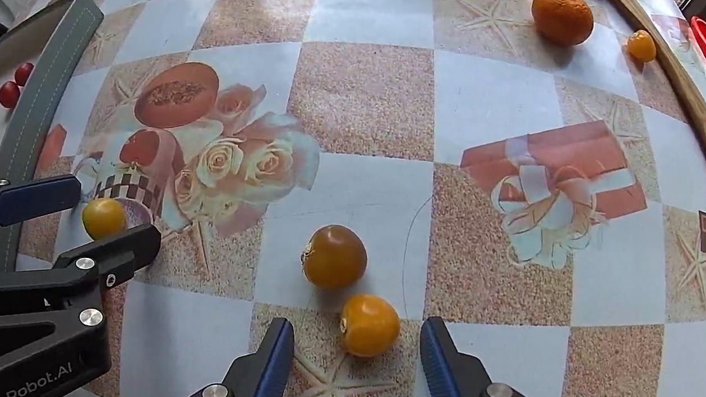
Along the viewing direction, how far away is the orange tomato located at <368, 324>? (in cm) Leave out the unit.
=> 11.1
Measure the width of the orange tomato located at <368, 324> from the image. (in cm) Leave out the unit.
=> 2.1
